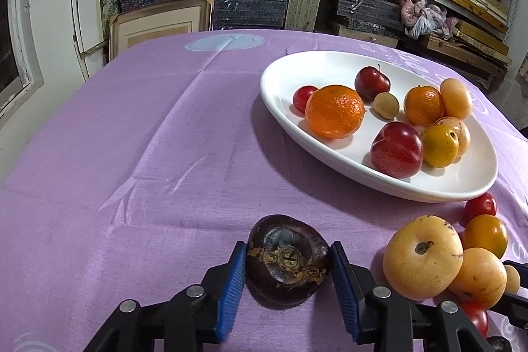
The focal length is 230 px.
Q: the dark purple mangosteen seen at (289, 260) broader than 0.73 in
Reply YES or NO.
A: YES
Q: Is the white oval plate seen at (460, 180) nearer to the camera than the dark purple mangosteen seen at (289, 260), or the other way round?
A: the dark purple mangosteen
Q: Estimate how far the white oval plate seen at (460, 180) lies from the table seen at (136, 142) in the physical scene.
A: about 11.9 in
